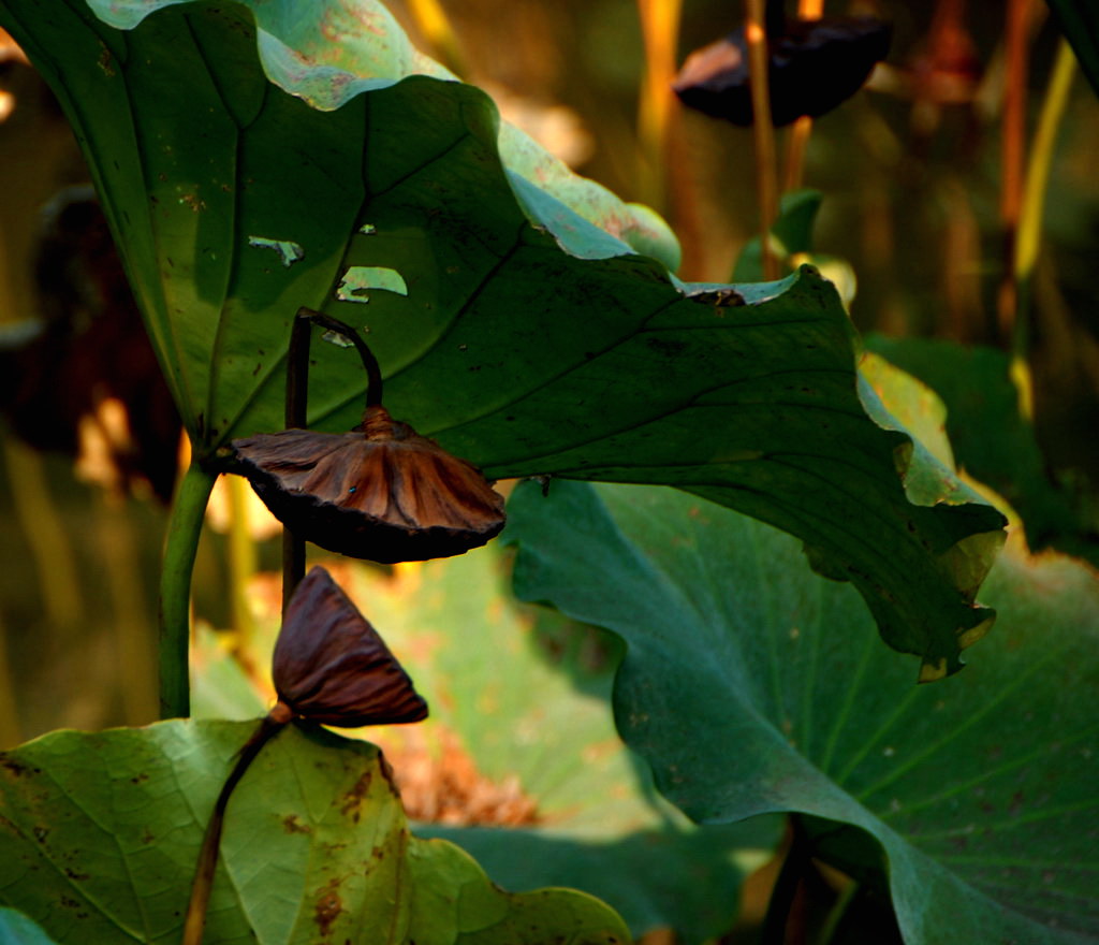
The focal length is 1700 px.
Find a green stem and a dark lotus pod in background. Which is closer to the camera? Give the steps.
Green stem: at (179, 587), depth ~ 71.0 cm
Dark lotus pod in background: at (371, 490), depth ~ 60.5 cm
Compare the depths: 60.5 < 71.0
Closer to the camera: dark lotus pod in background
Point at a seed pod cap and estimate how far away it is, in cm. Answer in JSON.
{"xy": [338, 663], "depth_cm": 60.5}
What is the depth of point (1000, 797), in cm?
88.5
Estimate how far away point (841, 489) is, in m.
0.71
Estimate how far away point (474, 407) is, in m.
0.74
